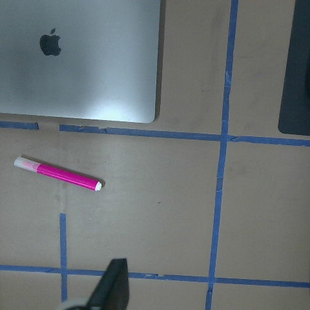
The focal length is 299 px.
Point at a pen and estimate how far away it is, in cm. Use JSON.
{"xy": [58, 173], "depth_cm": 45.6}
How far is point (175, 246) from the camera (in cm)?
49.1
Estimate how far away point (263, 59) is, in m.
0.436
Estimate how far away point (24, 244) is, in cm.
48.8
